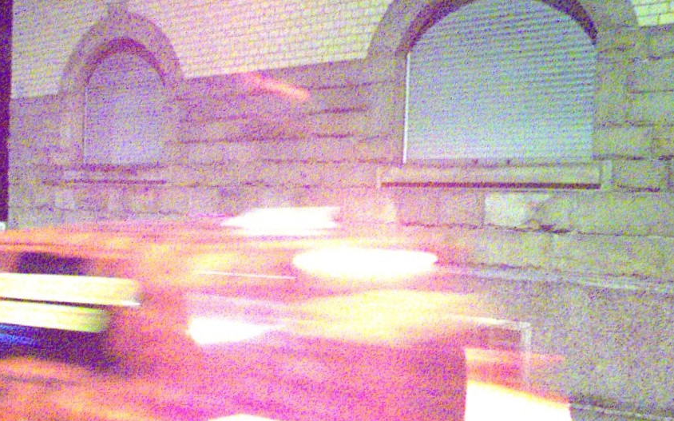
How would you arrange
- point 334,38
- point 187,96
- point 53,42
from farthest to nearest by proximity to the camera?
point 53,42 > point 187,96 > point 334,38

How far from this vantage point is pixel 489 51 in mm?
6849

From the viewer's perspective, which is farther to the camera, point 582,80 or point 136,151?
point 136,151

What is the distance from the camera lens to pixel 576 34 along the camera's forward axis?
6.46m

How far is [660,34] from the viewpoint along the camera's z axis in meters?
5.93

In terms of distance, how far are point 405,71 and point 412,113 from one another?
1.21 ft

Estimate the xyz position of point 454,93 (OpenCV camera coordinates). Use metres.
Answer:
(0.99, -0.98, 7.04)

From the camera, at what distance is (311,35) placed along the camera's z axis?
25.1 ft

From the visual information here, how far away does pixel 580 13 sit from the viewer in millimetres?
6461

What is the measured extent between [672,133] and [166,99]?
5.26 meters

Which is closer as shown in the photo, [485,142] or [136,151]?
[485,142]

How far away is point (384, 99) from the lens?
7155mm

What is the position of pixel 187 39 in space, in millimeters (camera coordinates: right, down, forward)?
(-1648, -1819, 8585)

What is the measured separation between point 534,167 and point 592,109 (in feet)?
2.00

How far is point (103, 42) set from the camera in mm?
9413

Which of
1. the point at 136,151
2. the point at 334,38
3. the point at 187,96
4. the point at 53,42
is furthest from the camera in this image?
the point at 53,42

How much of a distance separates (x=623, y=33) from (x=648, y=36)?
0.17 metres

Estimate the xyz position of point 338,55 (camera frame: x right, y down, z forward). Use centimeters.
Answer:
(0, -139, 744)

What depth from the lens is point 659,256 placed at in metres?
5.85

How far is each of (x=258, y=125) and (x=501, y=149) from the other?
8.06ft

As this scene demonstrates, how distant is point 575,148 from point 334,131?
6.96ft

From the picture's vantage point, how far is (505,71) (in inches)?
268

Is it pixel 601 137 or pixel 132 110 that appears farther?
pixel 132 110
